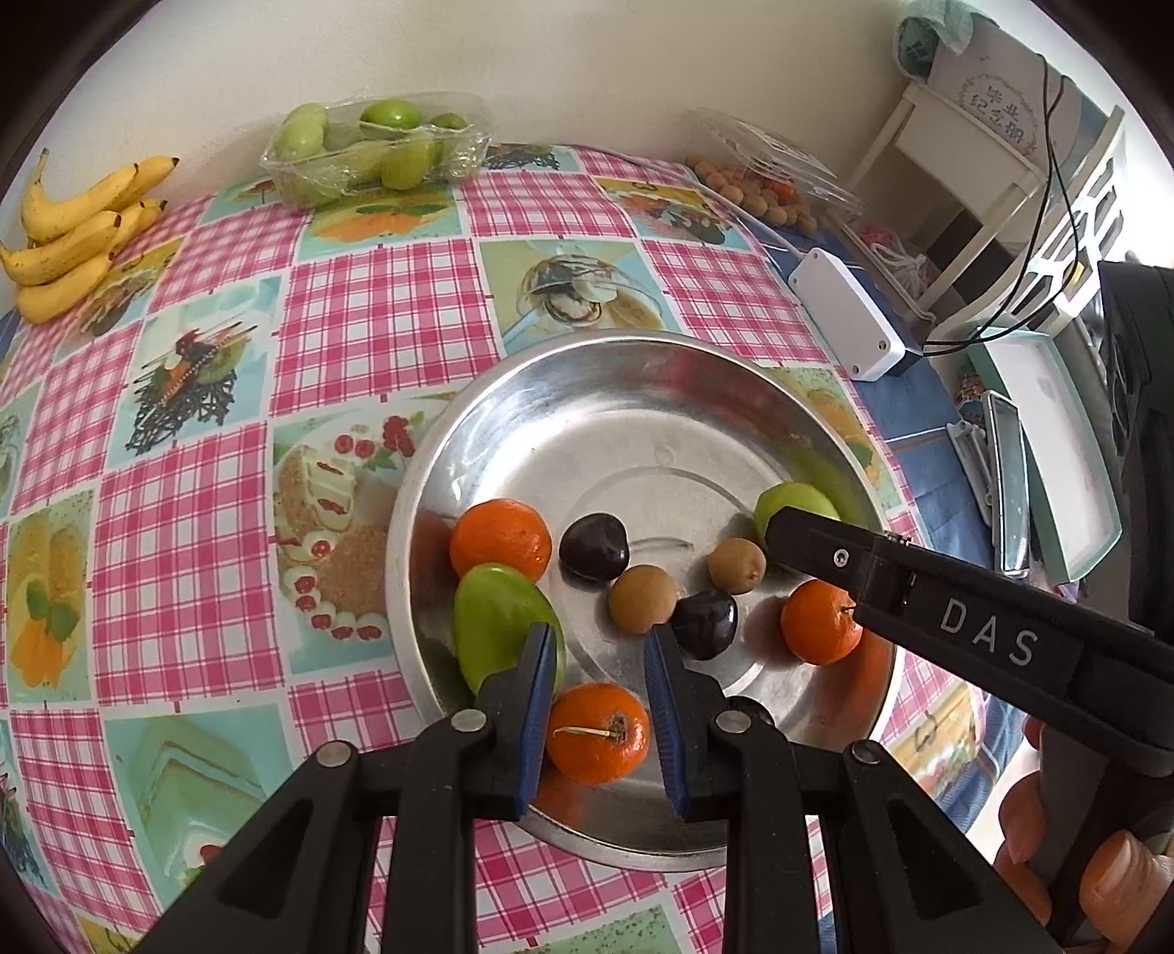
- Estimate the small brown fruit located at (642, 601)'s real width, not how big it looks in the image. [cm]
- I'd estimate 2.8 centimeters.
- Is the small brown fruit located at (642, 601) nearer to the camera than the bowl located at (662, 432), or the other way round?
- I'd say the small brown fruit.
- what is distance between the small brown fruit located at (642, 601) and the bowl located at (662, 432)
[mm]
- It comes to 97 millimeters.
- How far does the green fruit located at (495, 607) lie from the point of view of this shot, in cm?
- That's 13.3 centimeters.
